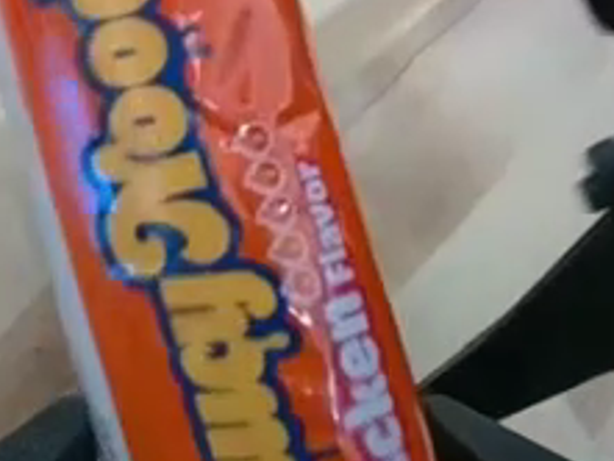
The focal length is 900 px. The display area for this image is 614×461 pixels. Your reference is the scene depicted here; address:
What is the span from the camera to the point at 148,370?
7.5 centimetres

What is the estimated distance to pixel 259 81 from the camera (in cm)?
7.8

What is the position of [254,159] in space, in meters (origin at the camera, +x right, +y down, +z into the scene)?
(-0.005, -0.006, 0.077)

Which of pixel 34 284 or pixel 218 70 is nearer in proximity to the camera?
pixel 218 70

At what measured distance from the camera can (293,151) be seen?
0.078 meters

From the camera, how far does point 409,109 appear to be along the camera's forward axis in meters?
0.225

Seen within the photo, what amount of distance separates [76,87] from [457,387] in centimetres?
9.5

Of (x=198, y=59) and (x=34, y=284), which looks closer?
(x=198, y=59)

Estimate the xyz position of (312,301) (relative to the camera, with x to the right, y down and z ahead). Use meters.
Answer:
(0.000, 0.006, 0.077)

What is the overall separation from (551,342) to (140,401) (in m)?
0.085

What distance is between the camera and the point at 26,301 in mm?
163

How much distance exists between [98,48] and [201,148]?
12 millimetres

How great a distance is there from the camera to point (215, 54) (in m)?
0.077

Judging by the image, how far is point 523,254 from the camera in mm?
233

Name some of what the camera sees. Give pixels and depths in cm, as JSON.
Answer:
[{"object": "orange crinkly plastic noodle packet", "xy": [209, 298], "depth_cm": 7.5}]

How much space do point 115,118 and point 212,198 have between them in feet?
0.035

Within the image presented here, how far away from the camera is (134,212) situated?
0.075 metres

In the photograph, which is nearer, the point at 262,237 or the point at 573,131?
the point at 262,237
